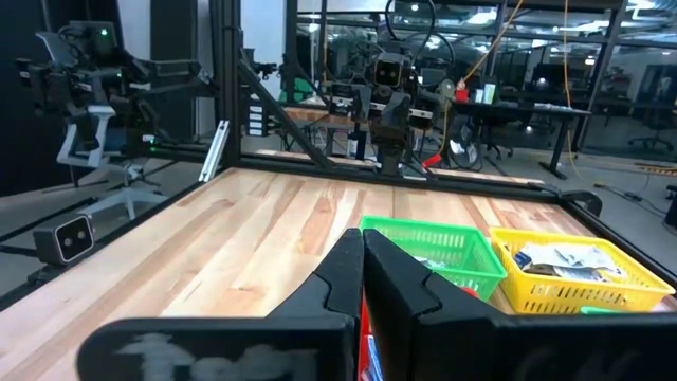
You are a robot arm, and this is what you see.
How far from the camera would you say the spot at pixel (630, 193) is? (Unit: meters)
Around 3.375m.
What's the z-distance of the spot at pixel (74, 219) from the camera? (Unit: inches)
Around 15.4in.
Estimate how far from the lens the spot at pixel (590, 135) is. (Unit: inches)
Around 153.1in.
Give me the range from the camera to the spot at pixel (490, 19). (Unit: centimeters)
Around 367.5cm.
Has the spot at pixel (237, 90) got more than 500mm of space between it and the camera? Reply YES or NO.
YES.
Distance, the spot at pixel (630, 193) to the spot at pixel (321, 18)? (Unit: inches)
Around 136.4in.
